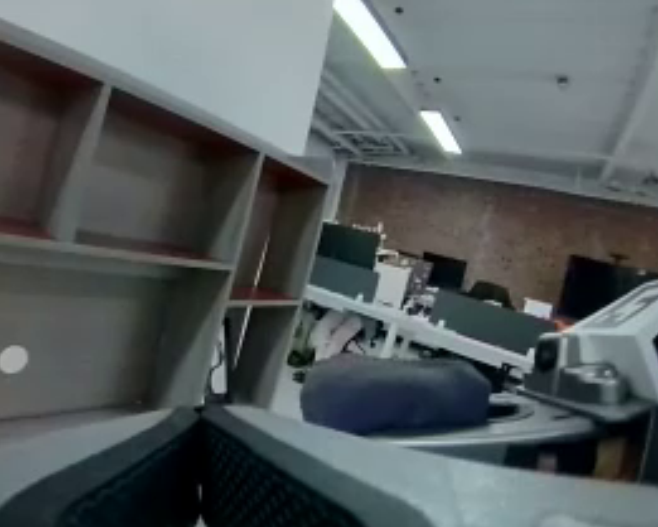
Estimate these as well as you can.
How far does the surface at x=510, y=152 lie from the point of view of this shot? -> 511.6cm.
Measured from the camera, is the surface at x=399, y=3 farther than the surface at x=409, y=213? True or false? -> false
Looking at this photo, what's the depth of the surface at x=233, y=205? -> Approximately 66.1cm.
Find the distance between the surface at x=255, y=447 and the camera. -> The depth is 8.8cm.
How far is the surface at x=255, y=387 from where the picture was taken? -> Estimated at 92.0cm.
